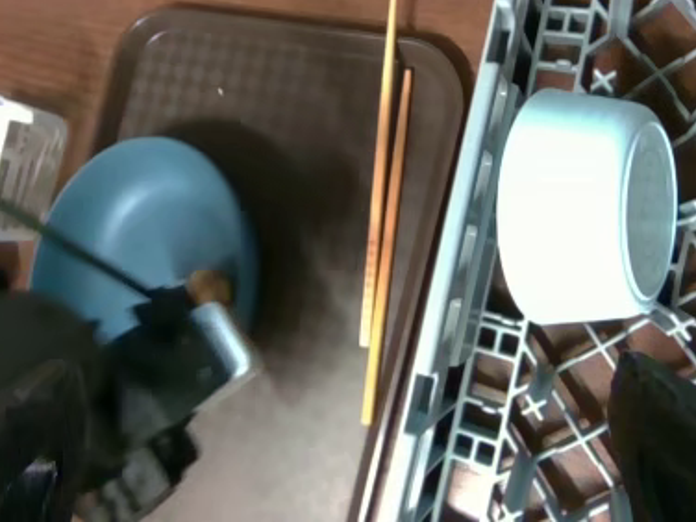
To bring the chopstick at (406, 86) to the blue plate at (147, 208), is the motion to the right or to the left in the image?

left

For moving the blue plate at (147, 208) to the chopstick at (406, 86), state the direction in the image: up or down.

up

